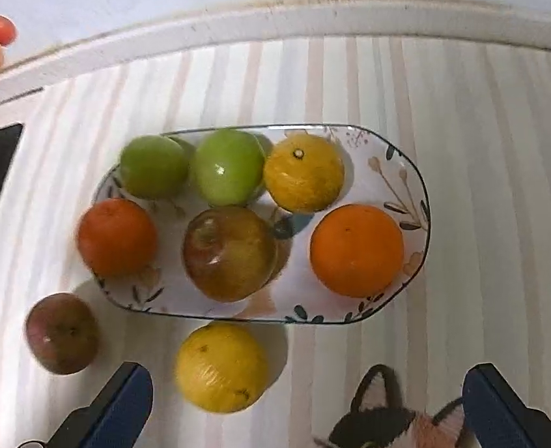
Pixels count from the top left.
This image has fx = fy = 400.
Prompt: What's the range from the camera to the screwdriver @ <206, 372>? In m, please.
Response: This image doesn't seem to have a screwdriver in it.

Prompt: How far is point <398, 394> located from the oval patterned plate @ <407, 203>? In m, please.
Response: around 0.140 meters

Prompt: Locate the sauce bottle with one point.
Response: There isn't a sauce bottle in this view.

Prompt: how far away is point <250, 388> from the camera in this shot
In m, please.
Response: around 0.234 meters

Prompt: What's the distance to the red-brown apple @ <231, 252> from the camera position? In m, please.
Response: around 0.252 meters

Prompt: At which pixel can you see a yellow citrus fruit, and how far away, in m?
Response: <304, 174>, 0.269 meters

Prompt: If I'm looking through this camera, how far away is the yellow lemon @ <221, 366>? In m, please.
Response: around 0.229 meters

